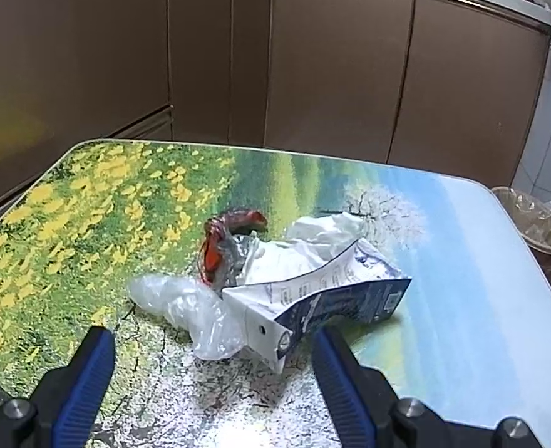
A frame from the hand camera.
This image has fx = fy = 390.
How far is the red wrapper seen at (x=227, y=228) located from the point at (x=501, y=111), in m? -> 1.123
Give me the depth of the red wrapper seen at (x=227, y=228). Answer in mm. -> 322
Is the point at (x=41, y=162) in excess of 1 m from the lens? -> No.
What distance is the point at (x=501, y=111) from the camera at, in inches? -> 41.2
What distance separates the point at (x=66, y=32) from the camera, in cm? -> 42.7
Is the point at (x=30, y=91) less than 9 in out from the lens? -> No.
